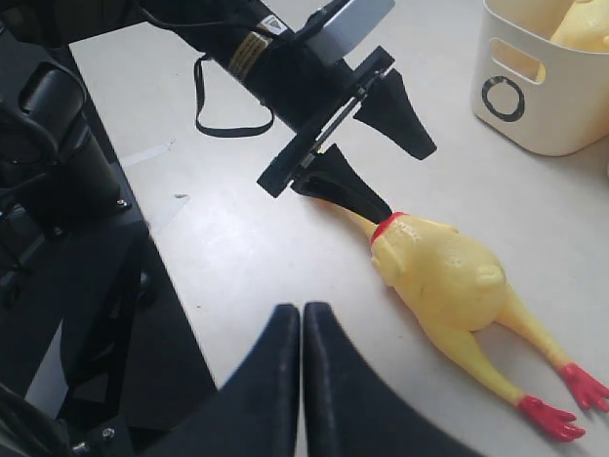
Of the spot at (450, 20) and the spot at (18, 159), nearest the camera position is the spot at (18, 159).
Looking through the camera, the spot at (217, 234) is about 21 in away.
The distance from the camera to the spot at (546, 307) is 18 in.
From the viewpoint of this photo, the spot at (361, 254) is 20 in away.
